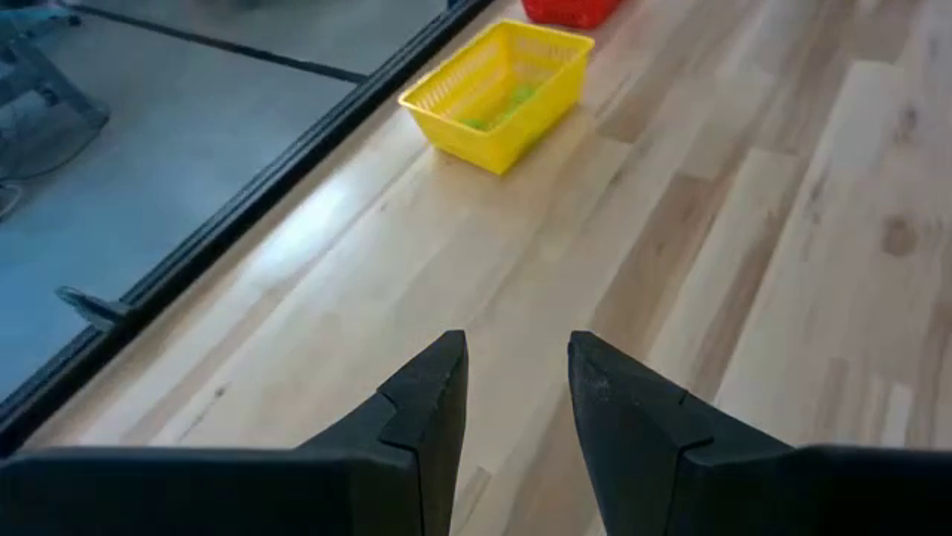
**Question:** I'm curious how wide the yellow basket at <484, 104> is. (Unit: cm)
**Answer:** 15.7

